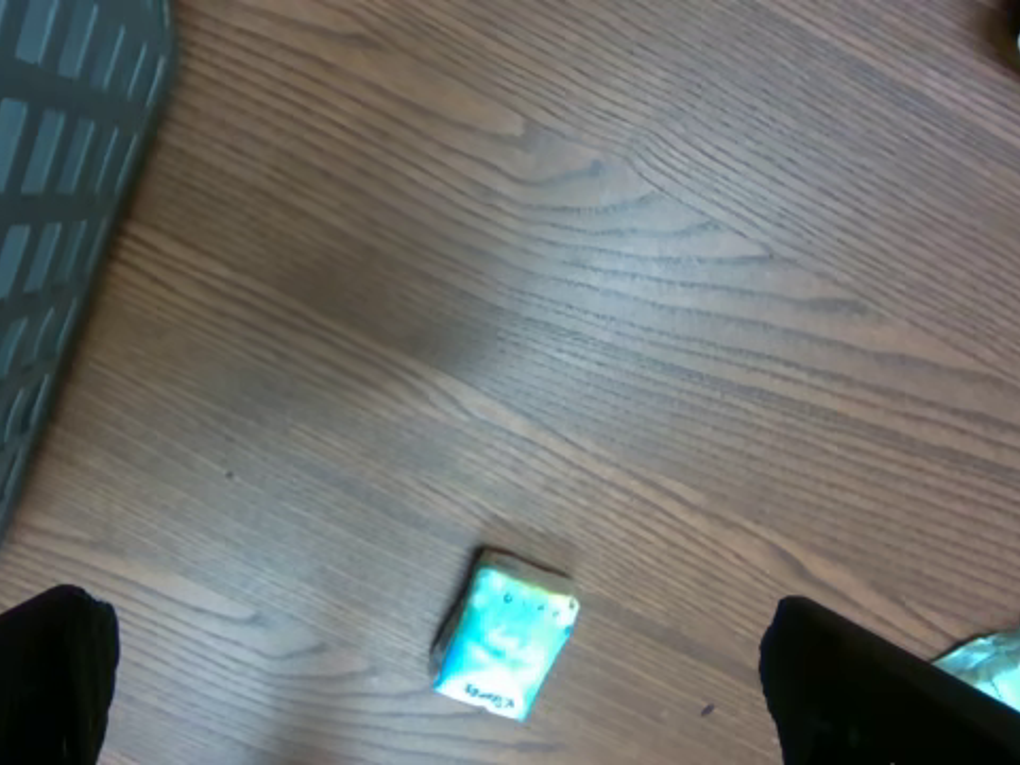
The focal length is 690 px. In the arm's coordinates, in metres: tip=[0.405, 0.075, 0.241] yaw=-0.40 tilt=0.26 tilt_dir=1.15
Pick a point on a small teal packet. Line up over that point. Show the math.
Small teal packet: at (511, 619)
Where the gripper would land: (427, 354)
Error right in the image ≈ 0.042 m
Error up in the image ≈ -0.127 m
Image right, in the arm's axes = (cos(yaw), sin(yaw)) = (cos(-0.40), sin(-0.40)) = (0.921, -0.389)
Image up, in the arm's axes = (-sin(yaw), cos(yaw)) = (0.389, 0.921)
Move = error right · image right + error up · image up = 0.042 · (0.921, -0.389) + (-0.127) · (0.389, 0.921) = (-0.011, -0.133) m
New position = tip + move = (0.405, 0.075) + (-0.011, -0.133) = (0.394, -0.058) m
Length of the move = √((-0.011)² + (-0.133)²) = 0.133 m
Lined up to begin with (within 0.02 m)? 0.133 ≥ 0.02, so no
